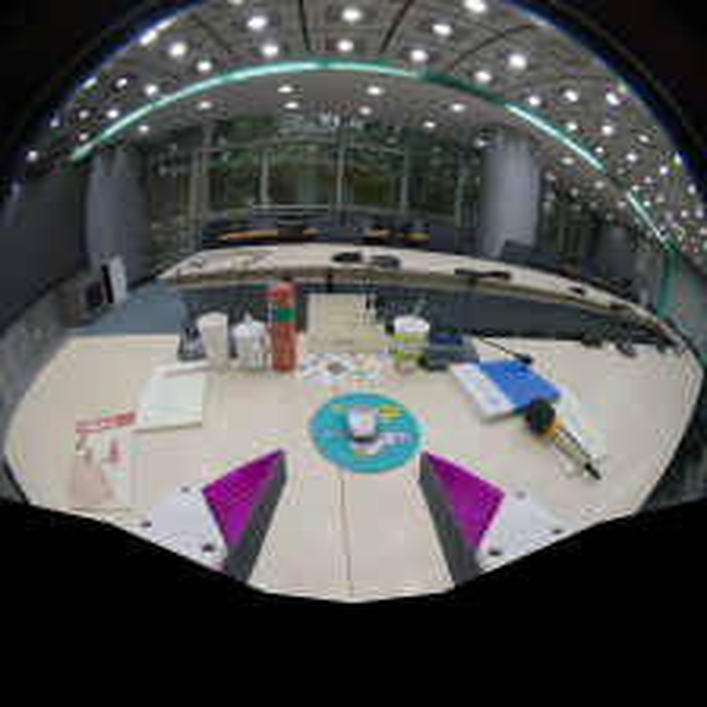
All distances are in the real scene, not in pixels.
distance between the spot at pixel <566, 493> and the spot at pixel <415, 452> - 0.35 meters.
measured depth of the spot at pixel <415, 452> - 0.50 meters.
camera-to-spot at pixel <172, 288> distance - 1.68 meters.
